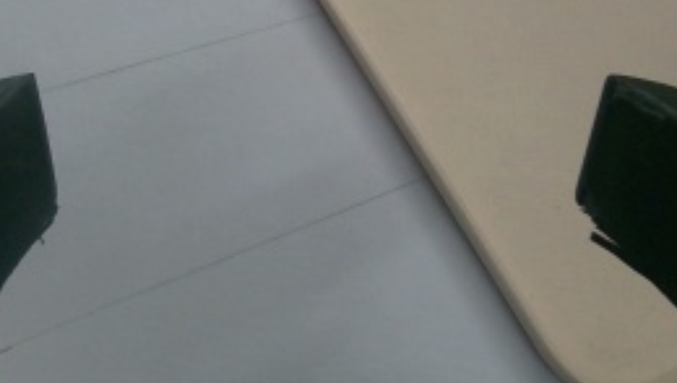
> Could you check which is nearer to the camera, the point at (209, 40) or the point at (443, 371)?
point at (443, 371)
> Could you check which is nearer to the camera, the point at (537, 48) or the point at (74, 40)?
point at (74, 40)
> Could you check which is nearer to the camera, the point at (212, 272) or the point at (490, 110)?
point at (212, 272)
> Estimate how far from the lens the point at (27, 280) is. Answer in cm. Leave out the unit.
18.2
> Estimate the real-world distance between the point at (209, 40) and the point at (27, 280). Answer in cm. Leave out the unit.
12.0
